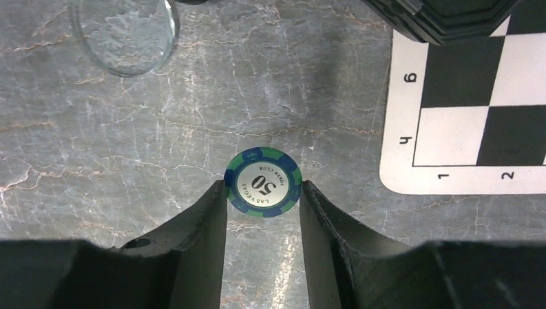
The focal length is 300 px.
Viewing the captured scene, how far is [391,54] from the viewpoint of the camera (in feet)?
0.531

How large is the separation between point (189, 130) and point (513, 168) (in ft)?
0.663

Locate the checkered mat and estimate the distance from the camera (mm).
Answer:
(487, 124), 172 mm

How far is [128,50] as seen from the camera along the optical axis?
0.169 m

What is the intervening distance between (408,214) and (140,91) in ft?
0.632

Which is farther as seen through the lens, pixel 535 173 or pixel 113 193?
pixel 113 193

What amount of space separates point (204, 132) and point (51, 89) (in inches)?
4.04

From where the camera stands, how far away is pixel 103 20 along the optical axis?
6.48 inches

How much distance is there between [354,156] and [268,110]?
0.061 meters

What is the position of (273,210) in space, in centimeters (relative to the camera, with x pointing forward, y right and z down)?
(14.9, 0.0, 2.8)

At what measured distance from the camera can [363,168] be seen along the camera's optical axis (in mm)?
191

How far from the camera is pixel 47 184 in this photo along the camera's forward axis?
8.59 inches

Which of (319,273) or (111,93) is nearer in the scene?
(319,273)

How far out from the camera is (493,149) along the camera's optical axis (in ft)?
0.584

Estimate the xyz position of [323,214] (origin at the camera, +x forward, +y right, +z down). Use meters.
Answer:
(0.098, 0.016, 0.020)

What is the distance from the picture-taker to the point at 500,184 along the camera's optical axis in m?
0.186

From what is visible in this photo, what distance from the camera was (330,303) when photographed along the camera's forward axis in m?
0.068

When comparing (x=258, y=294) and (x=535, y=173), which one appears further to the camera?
(x=258, y=294)
